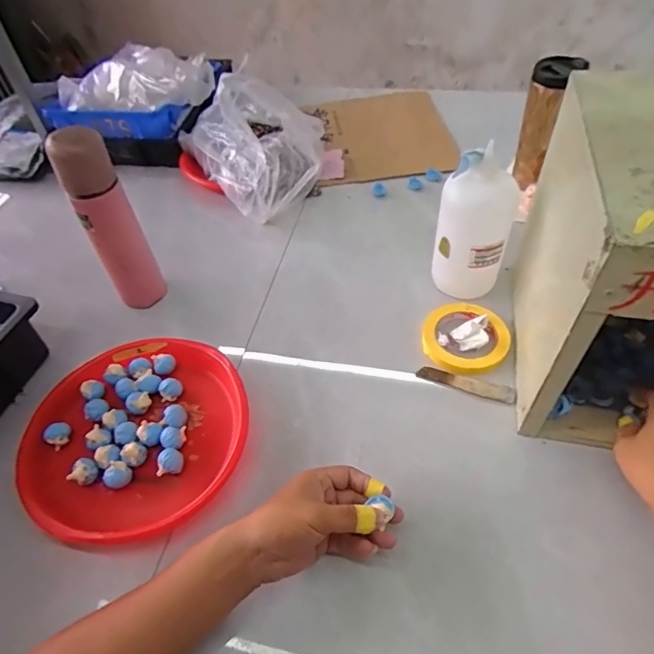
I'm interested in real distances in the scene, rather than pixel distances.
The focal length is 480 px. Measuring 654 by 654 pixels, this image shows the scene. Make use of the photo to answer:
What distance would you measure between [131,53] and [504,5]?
4.708ft

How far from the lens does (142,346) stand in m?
0.62

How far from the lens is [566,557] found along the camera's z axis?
0.45 m

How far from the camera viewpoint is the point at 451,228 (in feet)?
2.01

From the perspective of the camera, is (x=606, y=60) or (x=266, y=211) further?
(x=606, y=60)

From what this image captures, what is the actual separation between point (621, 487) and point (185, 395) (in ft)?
1.61

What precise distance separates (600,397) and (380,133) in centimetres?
67.6

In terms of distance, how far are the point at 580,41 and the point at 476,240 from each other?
5.744 ft

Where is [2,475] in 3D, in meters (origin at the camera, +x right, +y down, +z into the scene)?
(-0.357, 0.163, 0.525)

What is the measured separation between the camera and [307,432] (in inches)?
22.31

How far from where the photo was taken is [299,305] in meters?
0.70

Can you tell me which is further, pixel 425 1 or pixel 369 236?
pixel 425 1

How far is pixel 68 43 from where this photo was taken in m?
2.22

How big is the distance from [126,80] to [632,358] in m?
0.97

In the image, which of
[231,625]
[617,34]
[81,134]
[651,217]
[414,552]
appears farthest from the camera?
[617,34]

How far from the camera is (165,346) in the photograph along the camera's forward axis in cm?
61.7

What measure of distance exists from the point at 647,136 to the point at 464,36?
5.794ft

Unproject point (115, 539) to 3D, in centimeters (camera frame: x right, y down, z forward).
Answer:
(-20.8, 20.9, 47.0)

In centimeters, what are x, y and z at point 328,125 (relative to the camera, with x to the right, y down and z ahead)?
(0.2, -42.9, 101.6)

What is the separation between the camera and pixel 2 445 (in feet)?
1.81

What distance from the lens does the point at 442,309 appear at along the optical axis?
0.65m

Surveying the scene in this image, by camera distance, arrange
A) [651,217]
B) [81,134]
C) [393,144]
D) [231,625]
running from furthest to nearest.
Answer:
[393,144] > [81,134] > [231,625] > [651,217]

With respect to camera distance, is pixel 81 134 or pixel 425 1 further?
pixel 425 1
